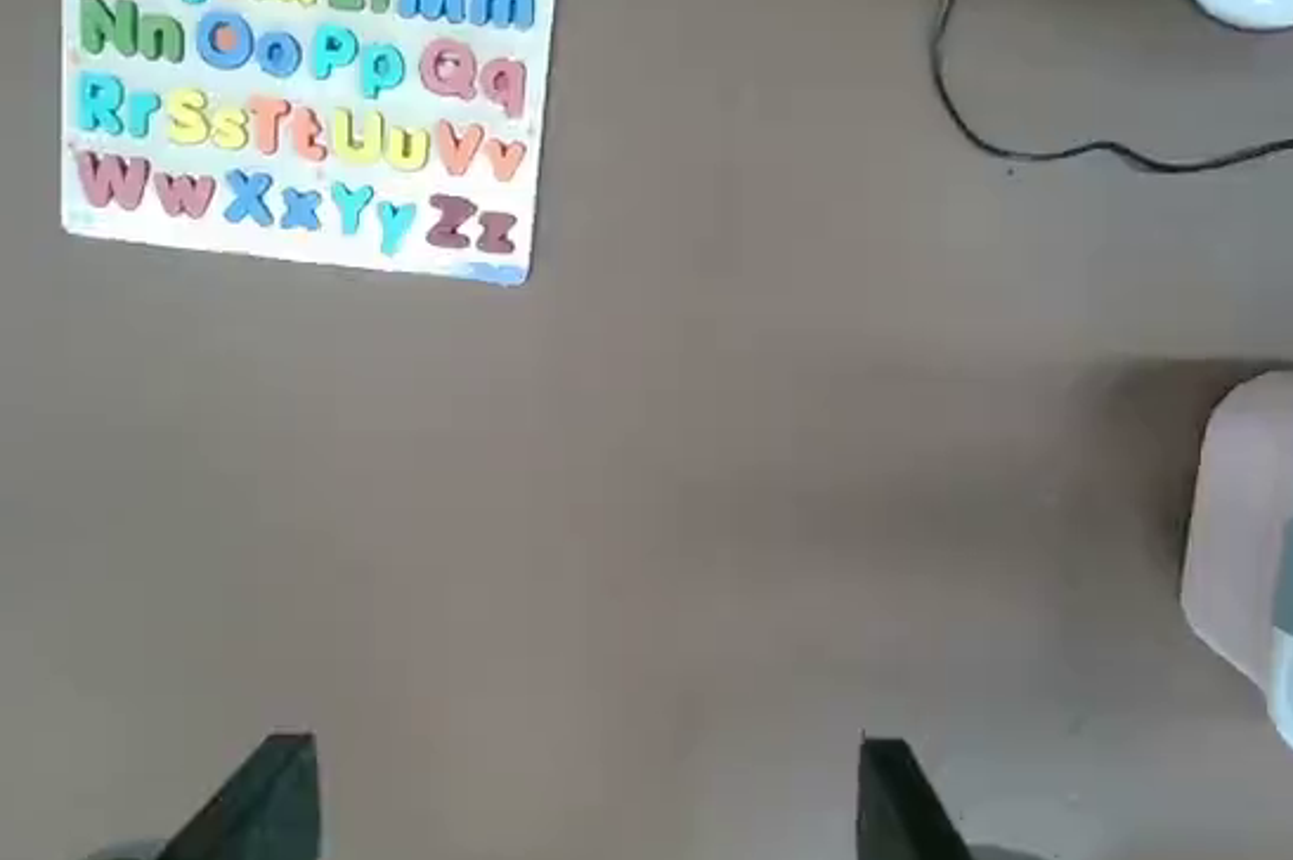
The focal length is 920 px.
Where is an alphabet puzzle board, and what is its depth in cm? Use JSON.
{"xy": [303, 74], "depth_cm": 56.6}
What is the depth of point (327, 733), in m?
0.658
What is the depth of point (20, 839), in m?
0.671
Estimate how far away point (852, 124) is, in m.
0.579
